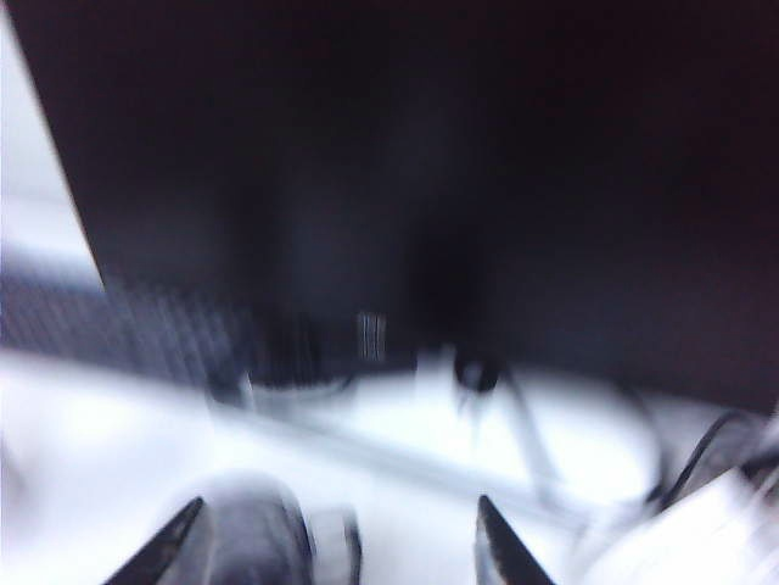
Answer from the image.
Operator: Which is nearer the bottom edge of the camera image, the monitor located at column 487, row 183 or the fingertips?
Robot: The fingertips.
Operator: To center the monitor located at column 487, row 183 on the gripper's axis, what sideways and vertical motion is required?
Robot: Right: 5.6 centimetres and down: 3.2 centimetres.
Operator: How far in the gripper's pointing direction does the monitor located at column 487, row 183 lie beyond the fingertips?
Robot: 24.2 centimetres.
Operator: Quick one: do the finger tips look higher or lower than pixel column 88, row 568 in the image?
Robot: Higher.
